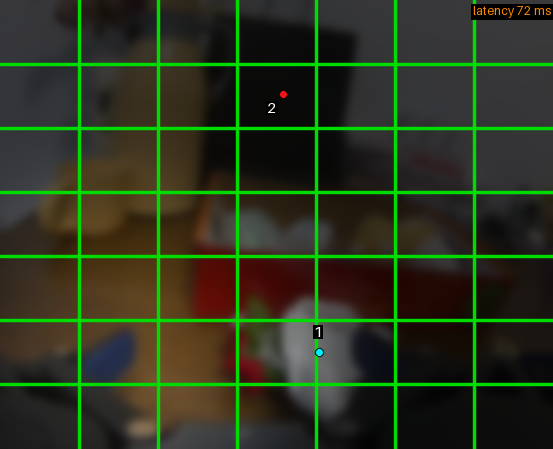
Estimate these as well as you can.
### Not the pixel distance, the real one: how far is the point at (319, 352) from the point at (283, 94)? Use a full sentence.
Measured in 3D, the distance from the point at (319, 352) to the point at (283, 94) is 0.473 metres.

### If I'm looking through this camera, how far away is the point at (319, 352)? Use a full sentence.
The distance from the camera to the point at (319, 352) comes out to 0.198 metres.

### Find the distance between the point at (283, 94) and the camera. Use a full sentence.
Measured from the camera, the point at (283, 94) is 0.559 metres away.

